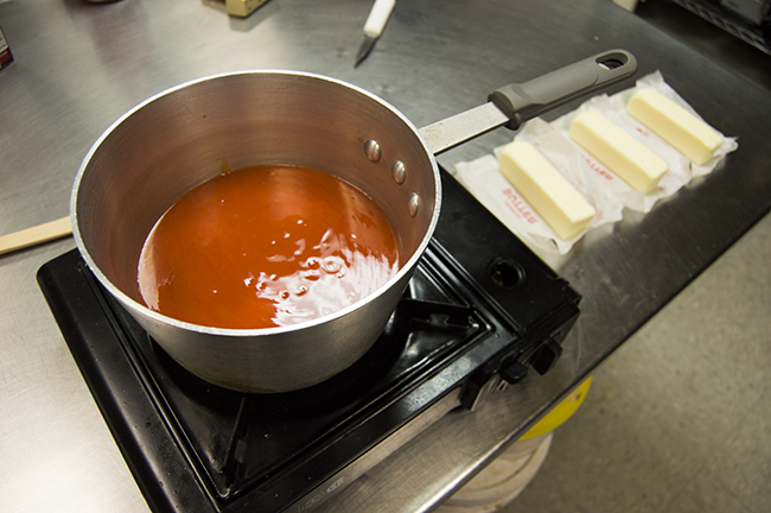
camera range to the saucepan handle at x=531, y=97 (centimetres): 48.1
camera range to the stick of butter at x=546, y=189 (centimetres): 61.4
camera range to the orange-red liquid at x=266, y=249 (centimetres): 47.1
